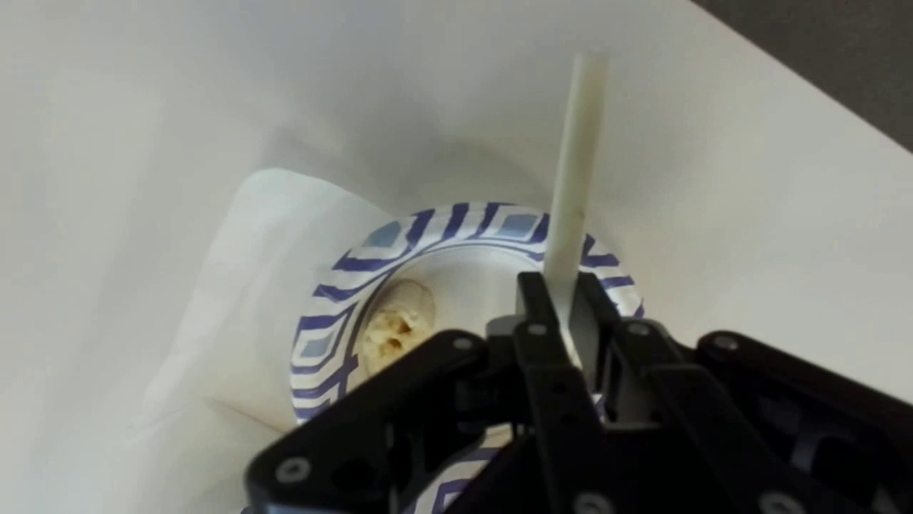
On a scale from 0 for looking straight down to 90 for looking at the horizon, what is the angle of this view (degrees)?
19°
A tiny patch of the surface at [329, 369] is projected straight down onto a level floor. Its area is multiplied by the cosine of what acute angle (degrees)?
60°
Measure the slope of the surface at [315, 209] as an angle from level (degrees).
12°
